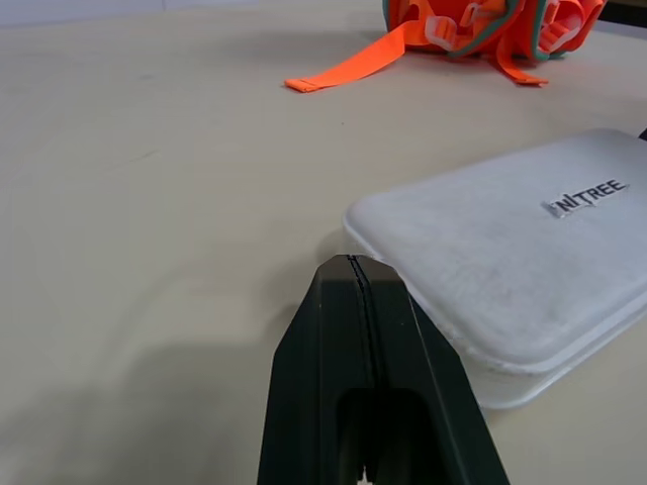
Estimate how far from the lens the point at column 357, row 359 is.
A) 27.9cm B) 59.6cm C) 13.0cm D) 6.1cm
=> D
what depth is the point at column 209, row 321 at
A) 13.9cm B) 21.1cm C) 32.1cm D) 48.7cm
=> A
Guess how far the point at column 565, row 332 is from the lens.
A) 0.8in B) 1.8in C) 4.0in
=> C
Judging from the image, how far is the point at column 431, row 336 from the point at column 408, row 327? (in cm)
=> 0.4cm.
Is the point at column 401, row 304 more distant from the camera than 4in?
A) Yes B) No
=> B
